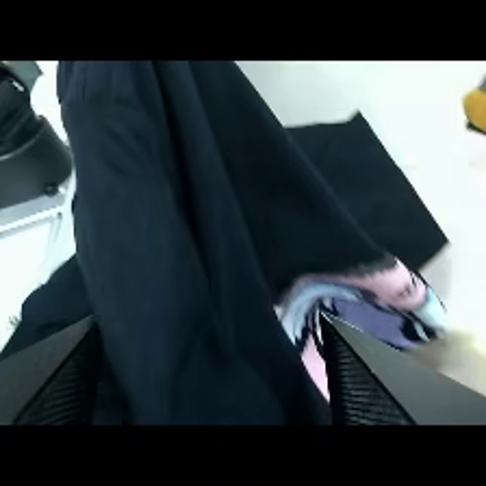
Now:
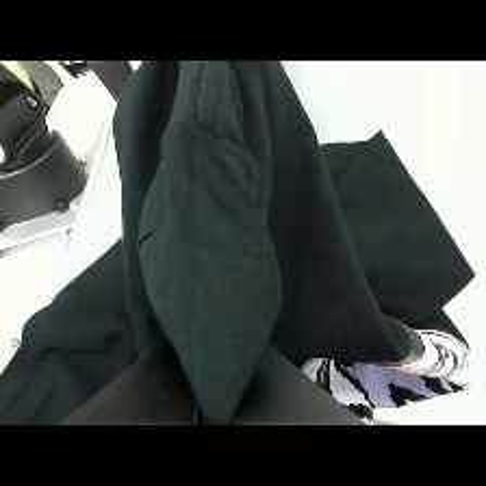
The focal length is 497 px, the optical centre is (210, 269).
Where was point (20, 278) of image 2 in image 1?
[13, 262]
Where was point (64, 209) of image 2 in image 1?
[53, 192]
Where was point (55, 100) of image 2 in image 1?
[34, 87]
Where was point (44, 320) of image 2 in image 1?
[42, 297]
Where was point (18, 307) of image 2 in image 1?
[13, 288]
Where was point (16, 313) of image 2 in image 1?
[11, 295]
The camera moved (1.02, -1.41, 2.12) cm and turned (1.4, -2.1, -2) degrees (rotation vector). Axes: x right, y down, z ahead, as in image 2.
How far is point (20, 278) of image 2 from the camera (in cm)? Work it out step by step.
In image 1: (13, 262)
Lens distortion: small
Without the rotation = (13, 262) rotated by (-1.4, 2.1, 2) degrees = (34, 268)
Parallax in x = 34 - 20 = 14 px
Pixels from centre = 34 - 210 = -176 px
Depth = (focal length * move right - pixels from centre * move ahead) / parallax = (497 * 1.02 - (-176) * 2.12) / 14 = (506.94 - (-373.12)) / 14 = 880.06 / 14 = 62.9 cm
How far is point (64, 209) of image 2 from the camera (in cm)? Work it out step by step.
In image 1: (53, 192)
Lens distortion: small
Without the rotation = (53, 192) rotated by (-1.4, 2.1, 2) degrees = (76, 200)
Parallax in x = 76 - 64 = 12 px
Pixels from centre = 76 - 210 = -134 px
Depth = (focal length * move right - pixels from centre * move ahead) / parallax = (497 * 1.02 - (-134) * 2.12) / 12 = (506.94 - (-284.08)) / 12 = 791.02 / 12 = 65.9 cm
